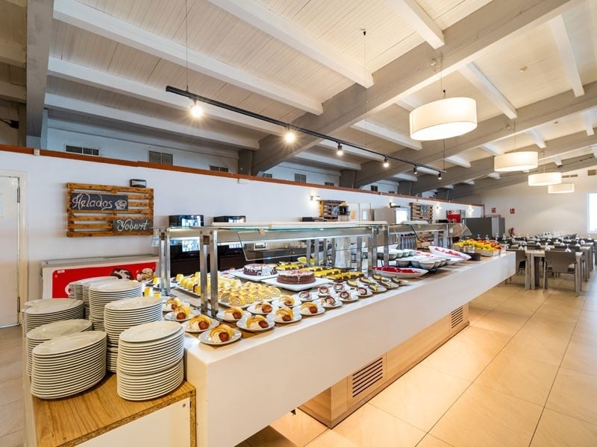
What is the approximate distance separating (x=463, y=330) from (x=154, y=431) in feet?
13.6

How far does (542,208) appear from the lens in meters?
15.6

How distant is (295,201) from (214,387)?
6.50m

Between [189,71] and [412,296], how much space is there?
16.5 ft

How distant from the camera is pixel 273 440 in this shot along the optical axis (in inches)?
70.9

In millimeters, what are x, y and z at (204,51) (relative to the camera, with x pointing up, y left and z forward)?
(2718, 1501, 4476)

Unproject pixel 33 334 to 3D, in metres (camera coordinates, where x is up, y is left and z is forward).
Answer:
(-0.51, 1.21, 1.26)

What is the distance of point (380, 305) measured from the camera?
2035 mm

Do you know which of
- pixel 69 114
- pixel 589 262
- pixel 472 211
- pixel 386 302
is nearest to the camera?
pixel 386 302

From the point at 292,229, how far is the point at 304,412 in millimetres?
1515

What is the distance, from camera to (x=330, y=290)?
2.15 m

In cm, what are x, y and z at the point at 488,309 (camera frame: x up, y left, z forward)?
(-148, -324, 505)

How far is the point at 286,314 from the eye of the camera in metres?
1.60

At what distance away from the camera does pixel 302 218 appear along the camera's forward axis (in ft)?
25.0

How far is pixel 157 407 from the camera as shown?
3.52 ft

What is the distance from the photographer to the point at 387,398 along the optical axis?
249 cm

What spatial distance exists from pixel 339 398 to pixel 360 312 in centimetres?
83

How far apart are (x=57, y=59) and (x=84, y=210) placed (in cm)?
238

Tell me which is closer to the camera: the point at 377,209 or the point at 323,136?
the point at 323,136

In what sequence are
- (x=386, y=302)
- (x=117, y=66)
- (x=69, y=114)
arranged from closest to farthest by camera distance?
(x=386, y=302) → (x=117, y=66) → (x=69, y=114)

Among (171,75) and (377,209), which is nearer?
(171,75)

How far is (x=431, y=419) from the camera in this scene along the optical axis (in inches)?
89.2

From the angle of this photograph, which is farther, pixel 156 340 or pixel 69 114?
pixel 69 114
